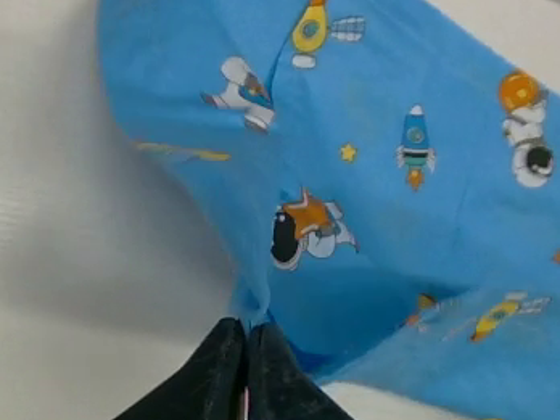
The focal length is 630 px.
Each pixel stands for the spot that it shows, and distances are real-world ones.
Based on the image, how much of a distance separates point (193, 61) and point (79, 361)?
178mm

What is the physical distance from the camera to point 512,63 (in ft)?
1.517

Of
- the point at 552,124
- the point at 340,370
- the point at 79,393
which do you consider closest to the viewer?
the point at 79,393

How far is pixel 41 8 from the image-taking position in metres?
0.346

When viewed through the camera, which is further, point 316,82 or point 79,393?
point 316,82

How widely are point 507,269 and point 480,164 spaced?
0.253 feet

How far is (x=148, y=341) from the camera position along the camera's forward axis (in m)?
0.352

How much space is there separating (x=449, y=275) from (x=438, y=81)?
133mm

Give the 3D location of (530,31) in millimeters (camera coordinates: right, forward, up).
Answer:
(183, 471, 130)

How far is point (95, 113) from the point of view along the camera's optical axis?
0.352m

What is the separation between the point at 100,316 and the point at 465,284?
9.64 inches

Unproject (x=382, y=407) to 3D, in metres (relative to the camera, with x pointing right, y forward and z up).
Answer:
(0.067, 0.403, -0.129)

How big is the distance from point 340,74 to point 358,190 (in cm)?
7.4

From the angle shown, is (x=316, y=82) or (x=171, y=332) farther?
(x=316, y=82)

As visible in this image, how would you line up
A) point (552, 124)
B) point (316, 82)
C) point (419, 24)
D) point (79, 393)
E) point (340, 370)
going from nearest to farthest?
point (79, 393), point (340, 370), point (316, 82), point (419, 24), point (552, 124)

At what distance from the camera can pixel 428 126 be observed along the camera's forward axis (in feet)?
1.416

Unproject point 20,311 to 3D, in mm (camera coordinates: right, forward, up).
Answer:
(-138, 329, -54)

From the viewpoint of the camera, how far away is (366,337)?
40.0 centimetres

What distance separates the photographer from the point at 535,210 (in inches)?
18.09

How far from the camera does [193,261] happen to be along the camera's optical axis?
365 millimetres

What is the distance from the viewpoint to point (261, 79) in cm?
38.1

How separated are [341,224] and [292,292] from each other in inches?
2.14

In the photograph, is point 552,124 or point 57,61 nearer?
point 57,61
